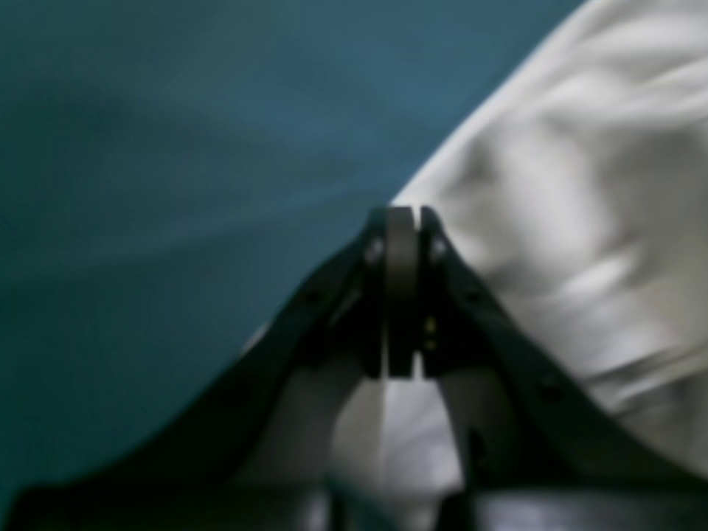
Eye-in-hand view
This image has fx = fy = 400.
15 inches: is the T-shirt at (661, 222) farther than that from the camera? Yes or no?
no
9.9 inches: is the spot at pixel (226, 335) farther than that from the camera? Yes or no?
no
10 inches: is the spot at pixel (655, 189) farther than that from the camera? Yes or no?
no
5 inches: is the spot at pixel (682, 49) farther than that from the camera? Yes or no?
yes
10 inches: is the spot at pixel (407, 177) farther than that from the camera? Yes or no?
no
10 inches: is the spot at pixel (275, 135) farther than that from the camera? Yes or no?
no
